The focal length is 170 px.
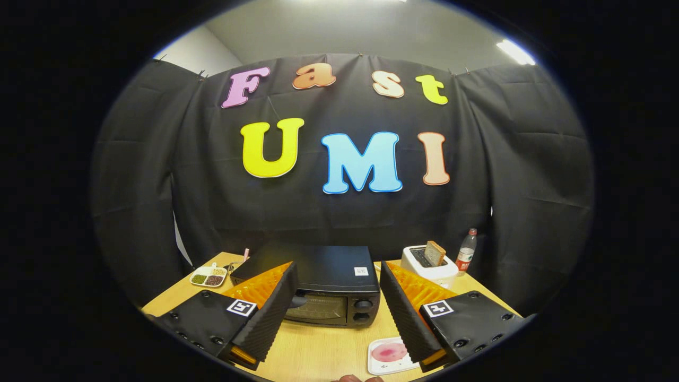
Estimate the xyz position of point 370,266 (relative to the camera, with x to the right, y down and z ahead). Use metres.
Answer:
(0.060, 0.191, 0.360)

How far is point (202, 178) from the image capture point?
2.011 feet

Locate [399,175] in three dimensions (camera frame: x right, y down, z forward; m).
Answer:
(0.233, -0.089, 0.700)

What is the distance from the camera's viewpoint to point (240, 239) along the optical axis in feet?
2.134

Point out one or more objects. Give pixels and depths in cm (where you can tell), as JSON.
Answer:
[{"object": "water bottle", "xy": [466, 251]}, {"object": "white toaster", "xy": [428, 265], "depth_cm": 37.4}, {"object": "black toaster oven", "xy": [331, 286]}, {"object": "white tray", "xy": [390, 354]}, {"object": "wooden table", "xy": [318, 353]}]

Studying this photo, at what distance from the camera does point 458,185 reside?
0.704 meters

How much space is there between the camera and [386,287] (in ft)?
0.369

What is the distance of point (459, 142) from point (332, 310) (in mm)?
947

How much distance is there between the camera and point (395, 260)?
2.354 feet

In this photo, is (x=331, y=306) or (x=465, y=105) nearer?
(x=331, y=306)

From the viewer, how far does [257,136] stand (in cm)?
64.4

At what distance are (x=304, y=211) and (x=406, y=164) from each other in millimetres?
486

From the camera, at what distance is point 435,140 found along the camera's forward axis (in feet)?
2.309

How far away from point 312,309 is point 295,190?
518mm

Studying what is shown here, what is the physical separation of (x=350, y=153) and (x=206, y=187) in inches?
27.88

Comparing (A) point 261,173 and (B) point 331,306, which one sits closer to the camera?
(B) point 331,306

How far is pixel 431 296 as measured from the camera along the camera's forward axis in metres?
0.075
